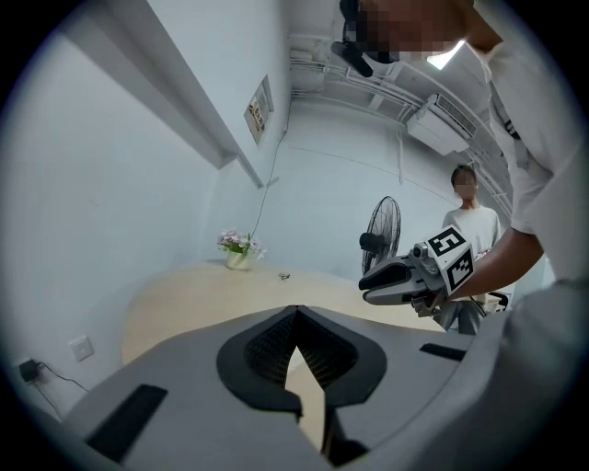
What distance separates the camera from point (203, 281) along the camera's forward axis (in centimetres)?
39.5

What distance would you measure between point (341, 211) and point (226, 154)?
139.9 cm

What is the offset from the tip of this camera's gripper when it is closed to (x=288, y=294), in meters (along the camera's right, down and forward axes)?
(-0.032, 0.155, 0.352)

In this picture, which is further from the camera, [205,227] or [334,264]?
[334,264]

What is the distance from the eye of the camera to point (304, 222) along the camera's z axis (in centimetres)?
170.2

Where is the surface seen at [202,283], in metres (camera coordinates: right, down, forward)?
(-0.289, 0.152, 0.375)

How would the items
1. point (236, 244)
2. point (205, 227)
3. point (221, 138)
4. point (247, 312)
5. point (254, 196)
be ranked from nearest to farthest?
point (247, 312), point (236, 244), point (221, 138), point (205, 227), point (254, 196)

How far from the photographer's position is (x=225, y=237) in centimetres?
56.7

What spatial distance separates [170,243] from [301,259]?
4.424 ft

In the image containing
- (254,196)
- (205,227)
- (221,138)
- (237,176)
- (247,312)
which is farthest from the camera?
(254,196)

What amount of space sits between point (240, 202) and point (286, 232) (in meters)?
0.67

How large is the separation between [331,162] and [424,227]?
172.0 centimetres

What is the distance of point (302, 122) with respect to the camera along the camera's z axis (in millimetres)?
1721

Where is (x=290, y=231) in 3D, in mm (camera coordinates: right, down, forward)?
(-63, -48, 1702)

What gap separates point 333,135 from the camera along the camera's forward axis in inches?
67.37

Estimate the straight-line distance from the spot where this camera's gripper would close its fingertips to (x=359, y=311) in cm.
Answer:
42.2

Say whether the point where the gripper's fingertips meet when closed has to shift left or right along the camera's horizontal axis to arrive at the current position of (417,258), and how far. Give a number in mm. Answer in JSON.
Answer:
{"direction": "right", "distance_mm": 203}

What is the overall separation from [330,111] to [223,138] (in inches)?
75.06

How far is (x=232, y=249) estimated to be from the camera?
0.60 metres

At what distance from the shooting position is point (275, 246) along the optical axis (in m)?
1.70

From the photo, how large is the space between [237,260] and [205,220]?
0.56 metres

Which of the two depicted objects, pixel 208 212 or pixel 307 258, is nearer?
pixel 208 212

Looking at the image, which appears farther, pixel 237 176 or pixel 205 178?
pixel 237 176

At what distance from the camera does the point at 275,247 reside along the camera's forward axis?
5.586 ft

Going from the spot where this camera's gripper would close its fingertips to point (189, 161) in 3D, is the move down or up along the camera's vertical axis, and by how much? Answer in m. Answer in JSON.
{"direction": "up", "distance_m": 0.472}

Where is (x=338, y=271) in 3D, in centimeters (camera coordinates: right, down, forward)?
(54.2, 46.6, 169.2)

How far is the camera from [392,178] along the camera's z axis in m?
1.69
